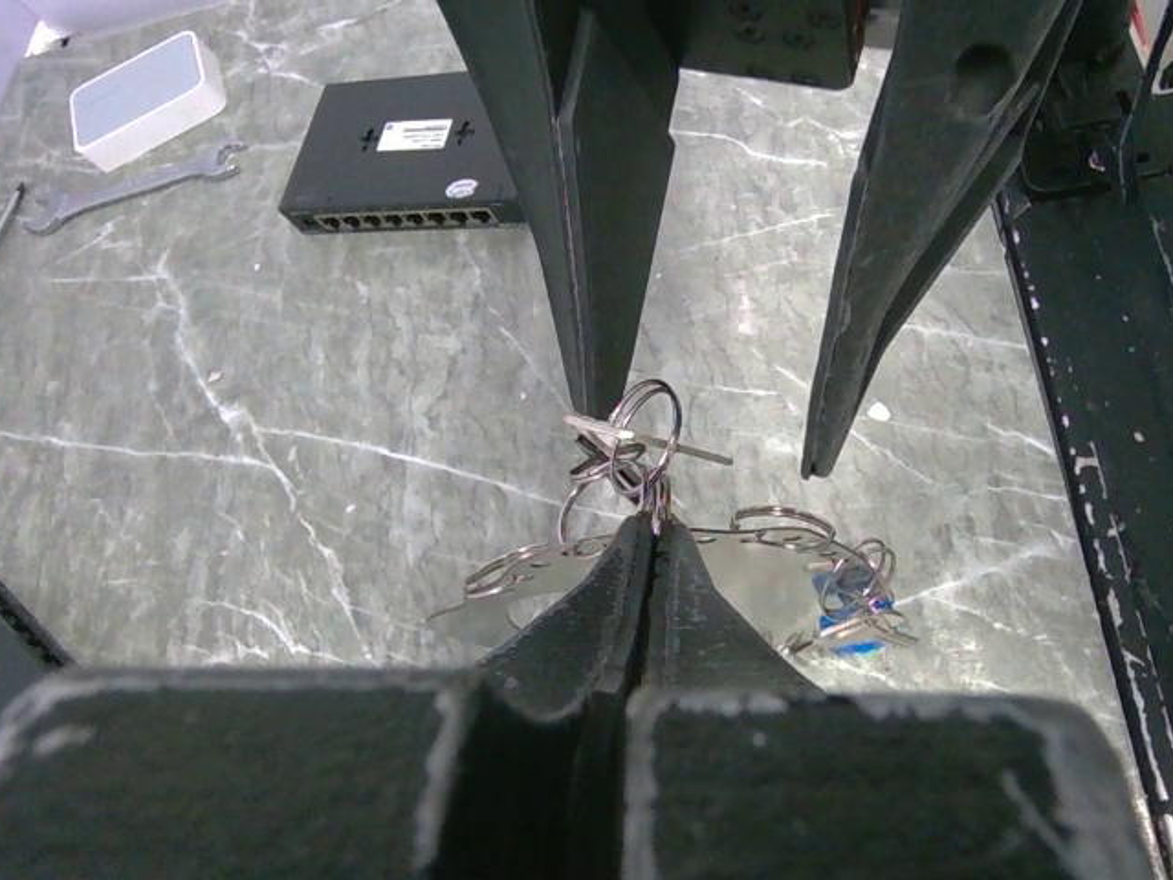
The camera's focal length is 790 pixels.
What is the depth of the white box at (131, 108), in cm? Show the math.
Real size ~ 11.3 cm
Endpoints: (73, 140), (217, 63)
Size in pixels = sqrt((217 - 73)**2 + (140 - 63)**2) = 163 px
Depth = focal length * real size / size in pixels = 790 * 11.3 / 163 = 54.8 cm
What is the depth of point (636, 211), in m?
0.158
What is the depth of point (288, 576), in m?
0.406
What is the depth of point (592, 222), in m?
0.140
